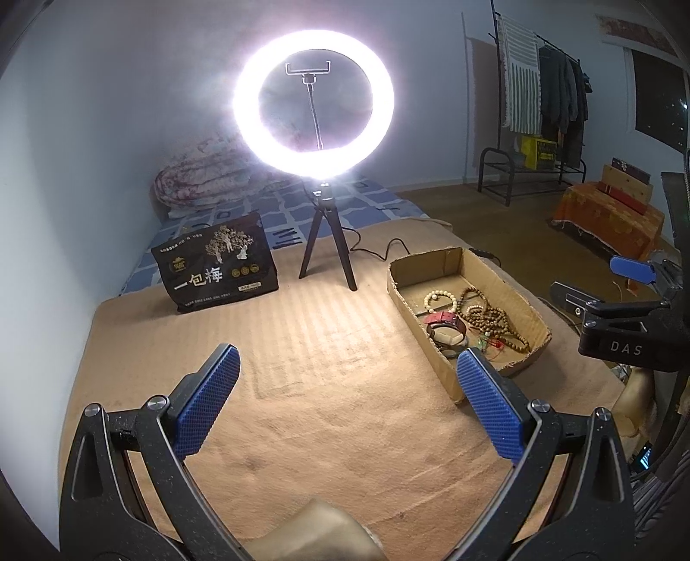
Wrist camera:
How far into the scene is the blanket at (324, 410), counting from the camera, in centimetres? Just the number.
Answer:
30.5
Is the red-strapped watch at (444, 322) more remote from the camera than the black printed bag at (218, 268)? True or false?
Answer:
False.
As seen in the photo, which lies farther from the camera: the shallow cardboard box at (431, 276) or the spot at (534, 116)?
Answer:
spot at (534, 116)
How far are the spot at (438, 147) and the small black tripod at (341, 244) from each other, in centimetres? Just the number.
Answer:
179.7
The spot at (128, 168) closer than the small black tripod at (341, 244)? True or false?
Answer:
False.
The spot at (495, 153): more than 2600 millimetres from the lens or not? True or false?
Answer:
False.
